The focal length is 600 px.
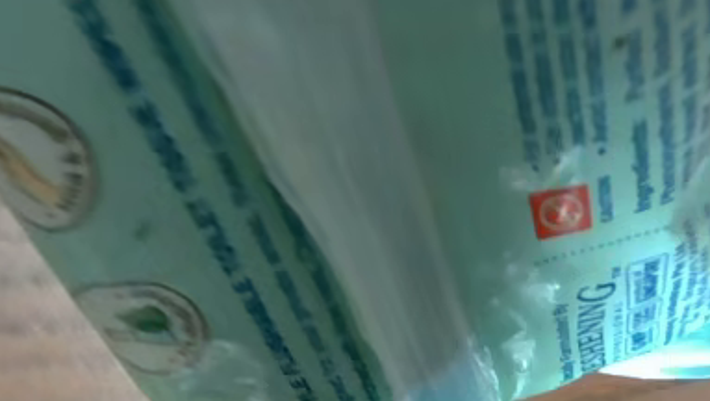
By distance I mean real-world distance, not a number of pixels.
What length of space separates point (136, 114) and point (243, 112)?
0.011 metres

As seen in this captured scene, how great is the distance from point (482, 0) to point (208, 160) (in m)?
0.033

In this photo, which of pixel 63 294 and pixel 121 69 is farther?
pixel 63 294

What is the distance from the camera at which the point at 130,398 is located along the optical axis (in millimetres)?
102

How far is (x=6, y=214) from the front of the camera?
0.078 metres

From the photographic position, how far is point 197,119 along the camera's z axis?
63 millimetres

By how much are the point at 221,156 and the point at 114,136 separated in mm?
11

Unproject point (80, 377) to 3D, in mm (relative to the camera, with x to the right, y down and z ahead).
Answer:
(-45, 29, 97)

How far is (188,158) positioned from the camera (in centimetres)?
6.4

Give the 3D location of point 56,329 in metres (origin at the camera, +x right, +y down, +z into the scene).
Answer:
(-0.045, 0.020, 0.091)

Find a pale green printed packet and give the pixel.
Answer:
[397,156]

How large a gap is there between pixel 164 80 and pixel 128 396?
64mm

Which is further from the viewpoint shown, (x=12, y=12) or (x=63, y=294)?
(x=63, y=294)

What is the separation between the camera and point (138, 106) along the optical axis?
6.1cm

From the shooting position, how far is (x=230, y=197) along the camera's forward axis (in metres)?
0.067

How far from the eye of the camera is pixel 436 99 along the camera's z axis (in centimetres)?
6.9

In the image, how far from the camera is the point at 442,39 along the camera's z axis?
66mm
